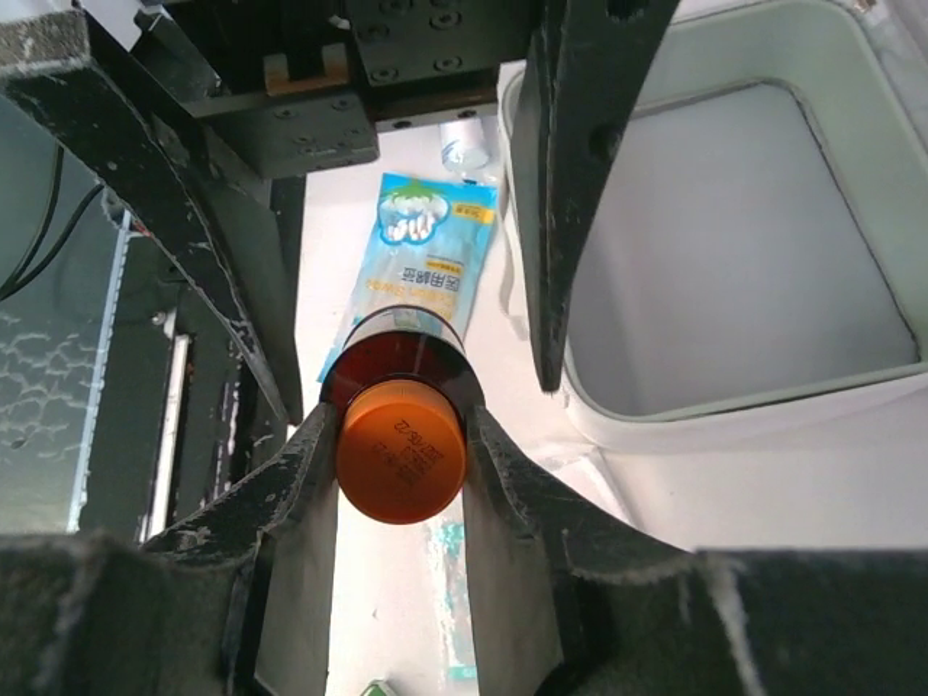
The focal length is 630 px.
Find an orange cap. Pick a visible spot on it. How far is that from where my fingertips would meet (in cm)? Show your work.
Where the fingertips would meet: at (403, 420), depth ≈ 14.9 cm
Orange cap: at (399, 441), depth ≈ 13.1 cm
Ahead = object depth - fingertip depth = 13.1 - 14.9 = -1.8 cm
Right of the fingertips ≈ -0.1 cm
Down from the fingertips ≈ 0.2 cm
Distance = √(ahead² + right² + down²) = √((-1.8)² + (-0.1)² + 0.2²) = 1.8 cm
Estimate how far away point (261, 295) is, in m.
0.17
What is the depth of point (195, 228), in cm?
14.7
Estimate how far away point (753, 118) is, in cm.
44.3
